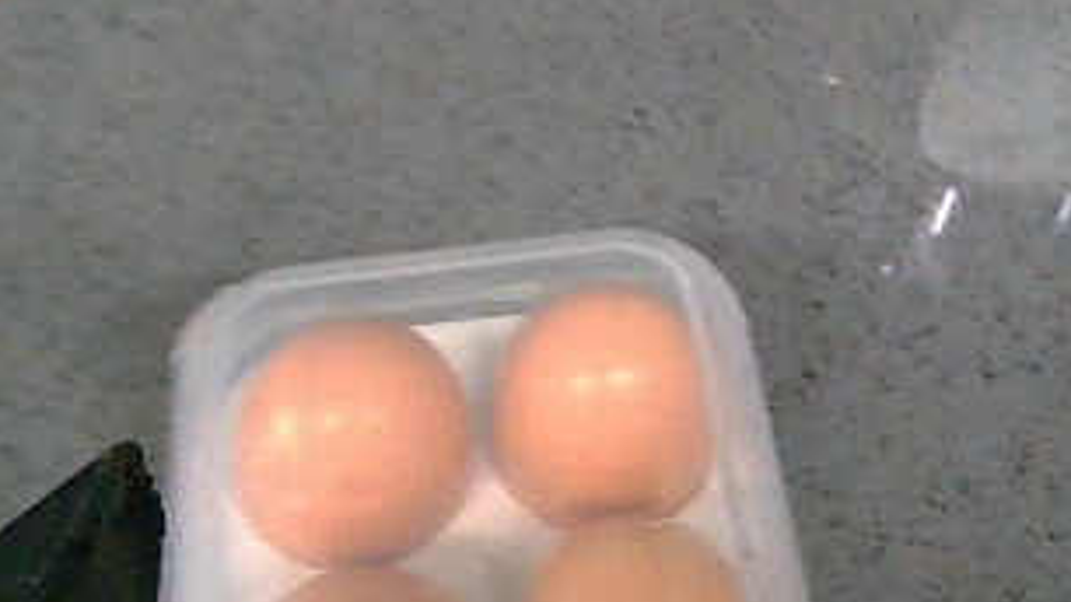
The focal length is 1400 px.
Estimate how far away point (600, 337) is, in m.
0.234
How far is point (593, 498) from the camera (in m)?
0.226
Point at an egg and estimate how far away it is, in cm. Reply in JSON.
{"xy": [351, 442], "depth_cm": 22.2}
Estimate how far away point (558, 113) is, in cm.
34.3
